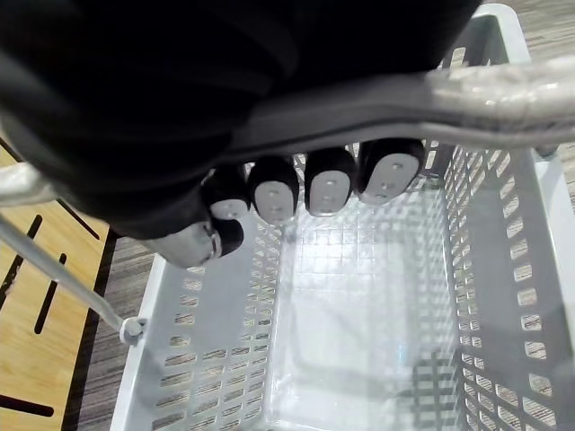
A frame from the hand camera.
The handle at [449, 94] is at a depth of 6 cm.
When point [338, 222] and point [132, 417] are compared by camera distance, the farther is point [338, 222].
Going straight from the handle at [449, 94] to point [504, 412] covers 26 cm.
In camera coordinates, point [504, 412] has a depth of 20 cm.
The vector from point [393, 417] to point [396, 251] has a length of 19 cm.
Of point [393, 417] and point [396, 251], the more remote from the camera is point [396, 251].
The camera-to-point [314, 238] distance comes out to 39 cm.
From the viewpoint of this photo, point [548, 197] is 14 cm away.
